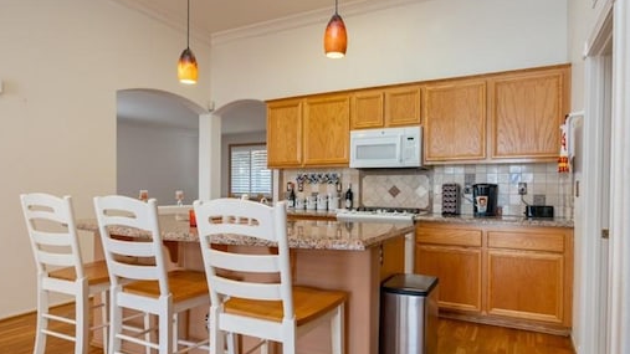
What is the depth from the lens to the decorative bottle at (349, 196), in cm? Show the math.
Edges: (350, 184), (350, 209)
Real size across the line of sight ≈ 29.3 cm
Size in pixels = 209 - 184 = 25 px
Focal length ≈ 390 px
Distance from the camera = focal length * real size / size in pixels = 390 * 29.3 / 25 = 457.1 cm
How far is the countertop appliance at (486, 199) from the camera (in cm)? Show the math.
Edges: (485, 182), (485, 216)
Real size across the line of sight ≈ 32.1 cm
Size in pixels = 216 - 182 = 34 px
Distance from the camera = focal length * real size / size in pixels = 390 * 32.1 / 34 = 368.2 cm
